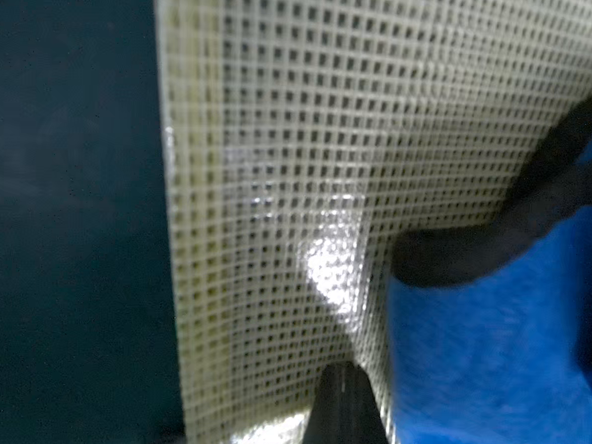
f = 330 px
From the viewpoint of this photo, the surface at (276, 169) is 6.7 cm away.
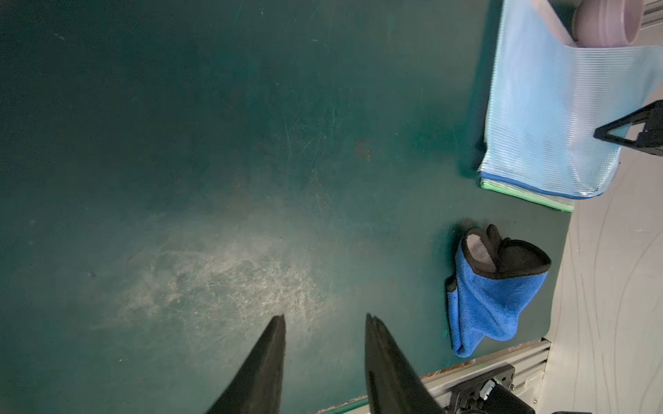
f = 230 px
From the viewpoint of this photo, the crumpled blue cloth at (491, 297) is 28.7 cm away.
